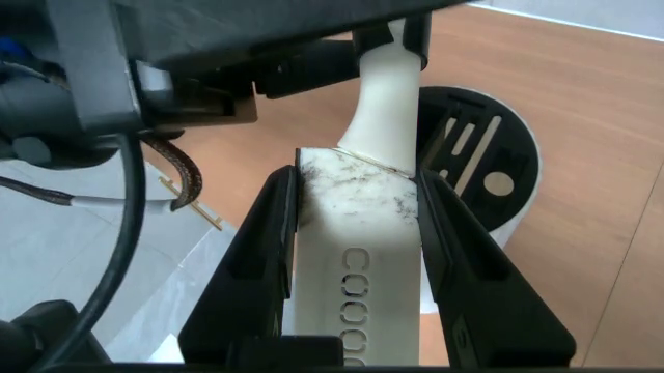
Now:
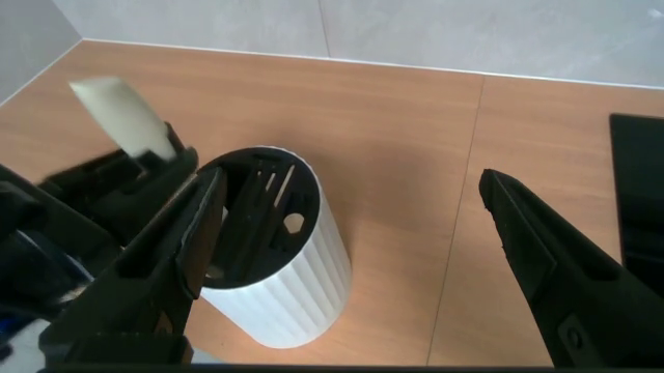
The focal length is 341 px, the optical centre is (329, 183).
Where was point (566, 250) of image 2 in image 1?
on the gripper
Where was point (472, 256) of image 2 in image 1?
[658, 270]
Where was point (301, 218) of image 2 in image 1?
[509, 179]
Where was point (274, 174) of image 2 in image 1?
[472, 125]
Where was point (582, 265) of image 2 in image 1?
on the gripper
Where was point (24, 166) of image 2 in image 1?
hidden
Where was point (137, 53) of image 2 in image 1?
out of view
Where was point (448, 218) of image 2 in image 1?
[629, 218]
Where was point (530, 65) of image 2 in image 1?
out of view
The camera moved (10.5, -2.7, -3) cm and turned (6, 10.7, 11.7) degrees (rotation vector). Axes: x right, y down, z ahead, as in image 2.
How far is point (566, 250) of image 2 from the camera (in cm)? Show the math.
In image 1: it moves with the camera, so can't triangulate
Depth ≈ 8.3 cm
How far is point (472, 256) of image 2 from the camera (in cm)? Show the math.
In image 1: (658, 270)
Lens distortion: small
Corrected for the turn = (658, 270) rotated by (-6, -10.7, -11.7) degrees = (570, 238)
Parallax in x = 570 - 472 = 98 px
Pixels from centre = 570 - 329 = 241 px
Depth = (focal length · move right - pixels from centre · move ahead) / parallax = (341 · 10.5 - 241 · (-3)) / 98 = (3580.5 - (-723)) / 98 = 4303.5 / 98 = 43.9 cm
